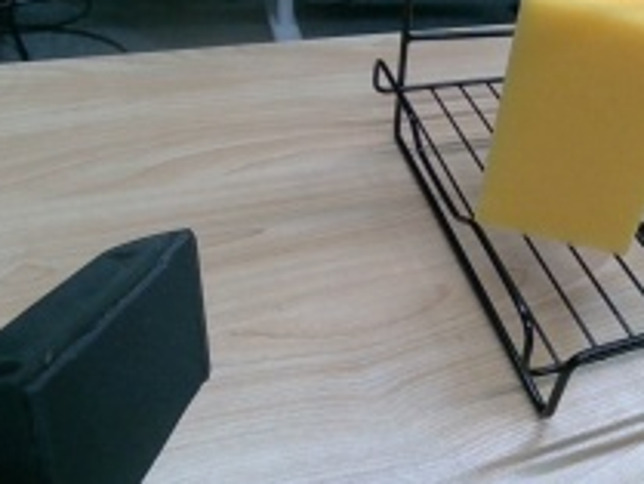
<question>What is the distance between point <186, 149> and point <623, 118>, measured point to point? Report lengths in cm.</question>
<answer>roughly 23.6 cm</answer>
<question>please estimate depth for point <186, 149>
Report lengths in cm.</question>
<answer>Its depth is about 38.1 cm.</answer>
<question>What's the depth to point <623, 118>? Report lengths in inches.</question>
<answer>About 9.2 in from the camera.</answer>
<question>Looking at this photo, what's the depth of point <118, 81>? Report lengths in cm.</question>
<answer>About 42.5 cm from the camera.</answer>
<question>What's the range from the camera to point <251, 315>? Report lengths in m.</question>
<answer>Maybe 0.302 m.</answer>
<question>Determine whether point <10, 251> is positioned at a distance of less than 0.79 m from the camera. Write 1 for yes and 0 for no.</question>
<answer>1</answer>
